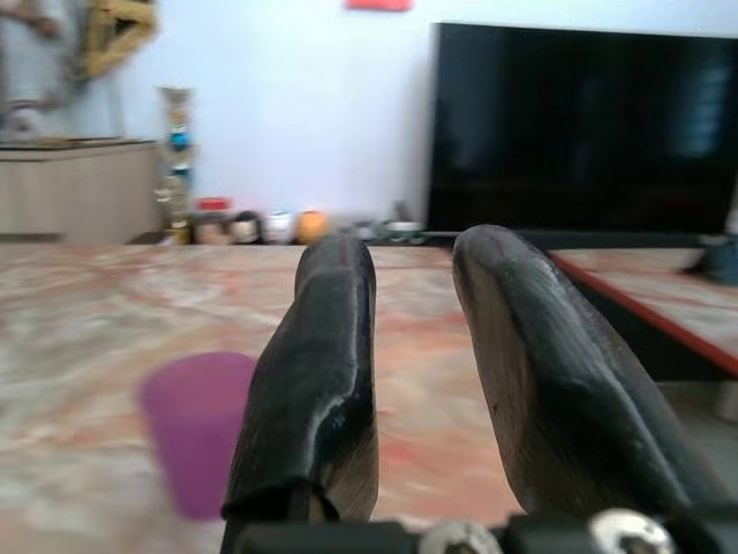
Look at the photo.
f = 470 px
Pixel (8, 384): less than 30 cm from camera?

No

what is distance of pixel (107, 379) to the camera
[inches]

Around 16.7 in

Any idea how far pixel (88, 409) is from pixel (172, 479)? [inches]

Around 7.2 in

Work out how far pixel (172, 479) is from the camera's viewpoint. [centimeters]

Around 24.6 cm

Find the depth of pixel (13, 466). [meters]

Around 0.316 m

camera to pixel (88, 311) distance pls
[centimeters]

Around 57.3 cm

